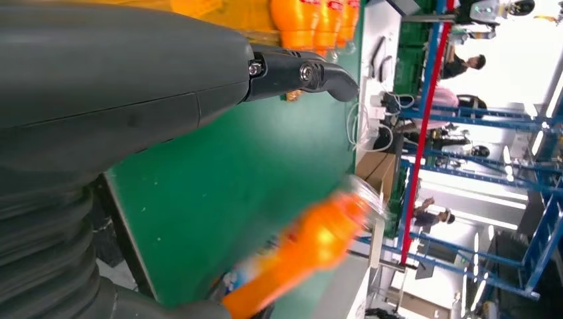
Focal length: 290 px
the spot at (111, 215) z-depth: 30.8 cm.
